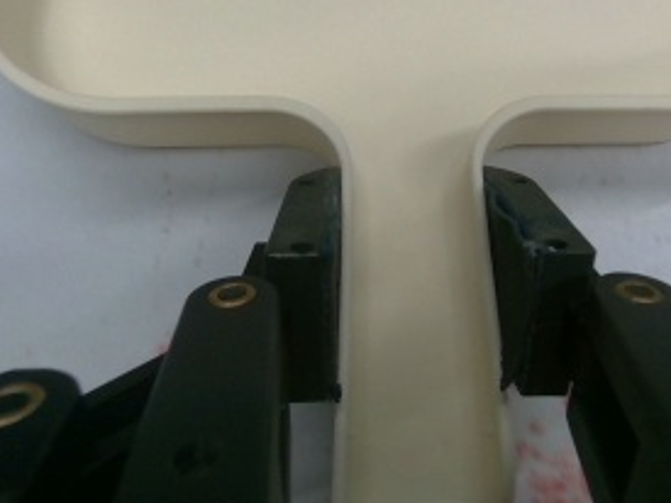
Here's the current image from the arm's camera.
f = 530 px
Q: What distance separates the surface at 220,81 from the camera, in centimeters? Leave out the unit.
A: 11.5
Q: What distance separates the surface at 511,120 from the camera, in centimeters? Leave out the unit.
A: 9.2
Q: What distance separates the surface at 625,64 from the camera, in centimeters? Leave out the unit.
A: 11.0
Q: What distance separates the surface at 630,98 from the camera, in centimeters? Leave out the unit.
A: 8.9
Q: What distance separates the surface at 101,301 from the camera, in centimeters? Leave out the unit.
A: 11.2
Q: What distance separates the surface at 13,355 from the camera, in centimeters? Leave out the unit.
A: 11.0
